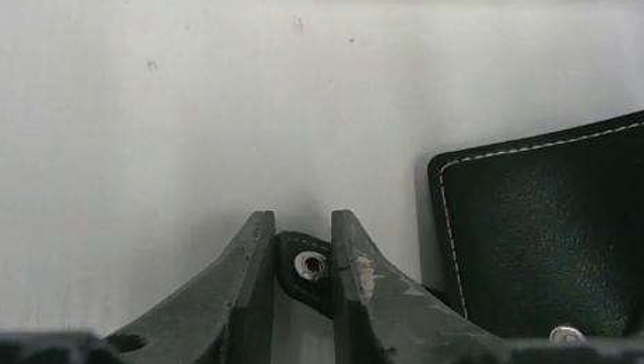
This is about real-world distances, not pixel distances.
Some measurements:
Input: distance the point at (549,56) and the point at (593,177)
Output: 5.9 centimetres
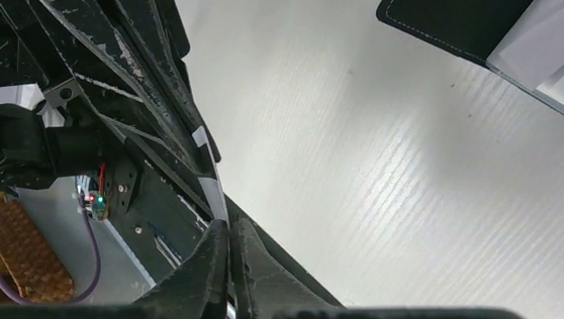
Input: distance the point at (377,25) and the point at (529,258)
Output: 16.7 centimetres
